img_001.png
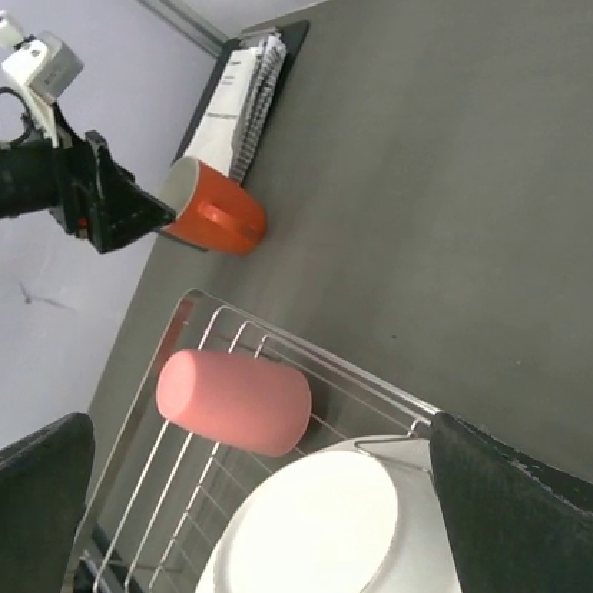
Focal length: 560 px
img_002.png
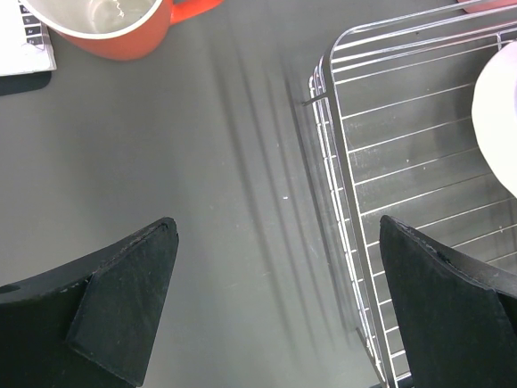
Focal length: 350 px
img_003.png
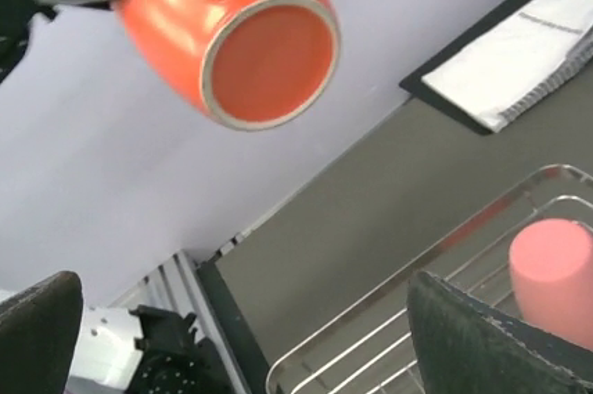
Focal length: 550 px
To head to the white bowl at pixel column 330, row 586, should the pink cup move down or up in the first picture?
down
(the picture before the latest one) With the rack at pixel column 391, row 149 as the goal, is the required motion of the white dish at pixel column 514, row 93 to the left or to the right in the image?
left
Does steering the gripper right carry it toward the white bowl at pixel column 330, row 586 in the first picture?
yes
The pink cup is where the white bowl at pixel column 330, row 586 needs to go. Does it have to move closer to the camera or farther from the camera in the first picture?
farther
